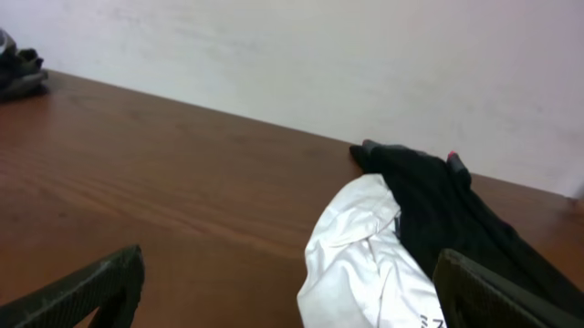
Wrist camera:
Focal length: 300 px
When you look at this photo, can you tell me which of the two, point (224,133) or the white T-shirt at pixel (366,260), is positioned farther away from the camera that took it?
point (224,133)
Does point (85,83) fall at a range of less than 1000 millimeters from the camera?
yes
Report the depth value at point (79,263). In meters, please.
~0.266 meters
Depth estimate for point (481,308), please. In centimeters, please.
~7.1 centimeters
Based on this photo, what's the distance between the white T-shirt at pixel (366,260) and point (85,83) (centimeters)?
~64.2 centimeters
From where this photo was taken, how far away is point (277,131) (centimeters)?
~60.2 centimeters
